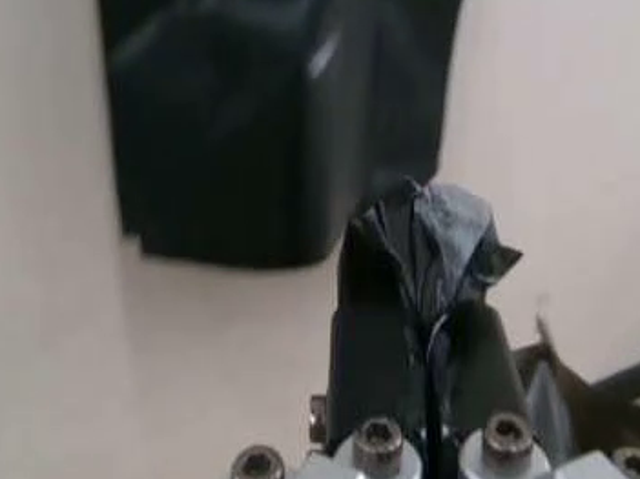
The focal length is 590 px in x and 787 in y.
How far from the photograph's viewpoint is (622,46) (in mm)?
607

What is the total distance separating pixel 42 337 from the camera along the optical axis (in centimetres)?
43.8

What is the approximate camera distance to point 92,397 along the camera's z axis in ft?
1.558

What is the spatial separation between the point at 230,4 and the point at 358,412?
278mm

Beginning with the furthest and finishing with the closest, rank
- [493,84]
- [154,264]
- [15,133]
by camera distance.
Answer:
1. [493,84]
2. [154,264]
3. [15,133]

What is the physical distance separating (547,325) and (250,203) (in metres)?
0.497

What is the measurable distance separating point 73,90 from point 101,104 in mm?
18

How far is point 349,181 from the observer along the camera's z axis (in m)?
0.415

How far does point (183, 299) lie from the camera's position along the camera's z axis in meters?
0.482

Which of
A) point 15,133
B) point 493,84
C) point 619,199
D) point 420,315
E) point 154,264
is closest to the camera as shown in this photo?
point 420,315

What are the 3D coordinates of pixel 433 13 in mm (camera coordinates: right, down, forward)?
(87, -129, 452)

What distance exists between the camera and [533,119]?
58.5cm

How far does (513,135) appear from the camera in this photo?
22.90 inches

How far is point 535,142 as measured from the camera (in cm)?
60.0

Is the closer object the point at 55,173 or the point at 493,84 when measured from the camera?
the point at 55,173

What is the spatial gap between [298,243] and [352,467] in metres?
0.298

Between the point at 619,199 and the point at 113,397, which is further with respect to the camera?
the point at 619,199

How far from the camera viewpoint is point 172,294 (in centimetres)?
47.5

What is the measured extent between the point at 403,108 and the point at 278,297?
166mm

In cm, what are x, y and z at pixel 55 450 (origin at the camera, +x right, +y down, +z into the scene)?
(-21.1, 12.7, 47.7)

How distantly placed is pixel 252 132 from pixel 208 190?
40 millimetres

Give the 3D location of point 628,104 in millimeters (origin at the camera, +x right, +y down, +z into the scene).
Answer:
(346, -113, 647)

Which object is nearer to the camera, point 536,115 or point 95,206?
point 95,206
